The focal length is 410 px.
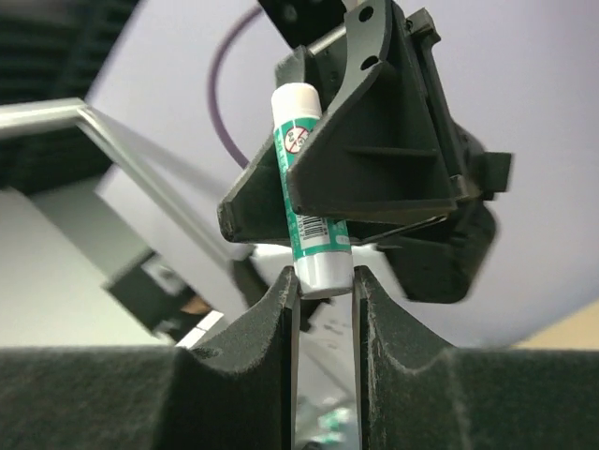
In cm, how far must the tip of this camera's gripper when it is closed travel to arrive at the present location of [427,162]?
7.0

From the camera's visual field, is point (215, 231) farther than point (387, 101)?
Yes

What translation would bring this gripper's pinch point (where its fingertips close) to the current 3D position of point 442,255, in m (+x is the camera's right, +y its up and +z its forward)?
(0.087, 0.007, 0.122)

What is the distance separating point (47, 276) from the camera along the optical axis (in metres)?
3.365

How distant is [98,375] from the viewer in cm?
3.4

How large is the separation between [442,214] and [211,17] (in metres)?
0.714

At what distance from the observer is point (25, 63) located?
295.1cm

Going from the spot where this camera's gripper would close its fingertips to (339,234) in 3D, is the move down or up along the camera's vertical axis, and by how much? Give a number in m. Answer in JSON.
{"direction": "up", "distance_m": 0.025}

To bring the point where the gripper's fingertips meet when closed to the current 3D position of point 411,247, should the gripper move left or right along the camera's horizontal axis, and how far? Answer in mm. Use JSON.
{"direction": "right", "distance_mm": 69}

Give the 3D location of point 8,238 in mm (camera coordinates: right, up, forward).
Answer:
(-2322, -110, 3417)

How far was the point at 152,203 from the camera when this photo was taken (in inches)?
46.47

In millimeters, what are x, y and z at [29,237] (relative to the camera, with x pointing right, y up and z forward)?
(-2220, -105, 3506)

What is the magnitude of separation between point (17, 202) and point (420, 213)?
4.291 metres

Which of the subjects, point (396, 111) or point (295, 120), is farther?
point (396, 111)

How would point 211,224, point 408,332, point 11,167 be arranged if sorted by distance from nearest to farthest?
1. point 408,332
2. point 211,224
3. point 11,167

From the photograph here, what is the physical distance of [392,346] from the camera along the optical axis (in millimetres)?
81

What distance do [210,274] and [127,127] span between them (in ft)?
1.480

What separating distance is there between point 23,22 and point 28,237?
167.7 centimetres

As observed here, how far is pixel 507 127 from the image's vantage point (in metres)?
0.626

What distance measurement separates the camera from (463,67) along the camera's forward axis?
62.0cm

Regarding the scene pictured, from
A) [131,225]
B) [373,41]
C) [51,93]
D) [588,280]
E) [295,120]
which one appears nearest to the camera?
[295,120]

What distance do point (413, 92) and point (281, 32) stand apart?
0.099m

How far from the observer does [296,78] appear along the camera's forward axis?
0.648 feet

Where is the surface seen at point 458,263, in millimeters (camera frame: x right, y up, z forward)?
(109, -27, 272)

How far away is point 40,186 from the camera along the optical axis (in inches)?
151.85

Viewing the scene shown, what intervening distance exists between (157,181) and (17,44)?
2.662 m

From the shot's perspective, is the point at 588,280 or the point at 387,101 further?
the point at 588,280
